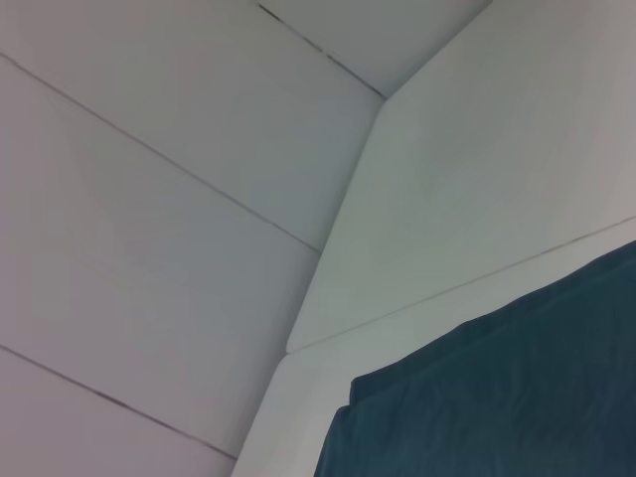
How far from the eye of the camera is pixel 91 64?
3.188 ft

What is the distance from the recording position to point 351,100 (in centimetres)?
118.4

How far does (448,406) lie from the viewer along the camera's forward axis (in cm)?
51.4

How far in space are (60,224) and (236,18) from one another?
48.4 cm

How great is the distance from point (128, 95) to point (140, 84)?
29mm

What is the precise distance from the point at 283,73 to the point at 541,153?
2.085ft

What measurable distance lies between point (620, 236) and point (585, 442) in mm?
157

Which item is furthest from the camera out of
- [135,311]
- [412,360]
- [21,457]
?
[135,311]

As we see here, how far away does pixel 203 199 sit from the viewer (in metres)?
1.01

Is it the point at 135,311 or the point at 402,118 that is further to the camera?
the point at 402,118

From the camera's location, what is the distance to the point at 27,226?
88.2cm

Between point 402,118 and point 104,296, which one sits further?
point 402,118

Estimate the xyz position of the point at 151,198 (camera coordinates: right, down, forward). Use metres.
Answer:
(-0.278, -0.070, 0.973)

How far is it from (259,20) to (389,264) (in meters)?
0.58

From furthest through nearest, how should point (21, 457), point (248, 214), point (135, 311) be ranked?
point (248, 214)
point (135, 311)
point (21, 457)

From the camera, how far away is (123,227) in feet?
3.10

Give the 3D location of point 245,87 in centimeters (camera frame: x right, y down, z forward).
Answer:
(-14.0, -27.6, 108.6)

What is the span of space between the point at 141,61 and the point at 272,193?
1.010 ft

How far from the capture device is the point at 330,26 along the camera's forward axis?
110.9 centimetres

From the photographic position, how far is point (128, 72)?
3.267 ft

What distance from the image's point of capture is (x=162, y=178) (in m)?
0.99

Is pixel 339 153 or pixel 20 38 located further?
pixel 339 153

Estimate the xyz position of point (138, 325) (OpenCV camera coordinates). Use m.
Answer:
(-0.282, 0.128, 0.920)
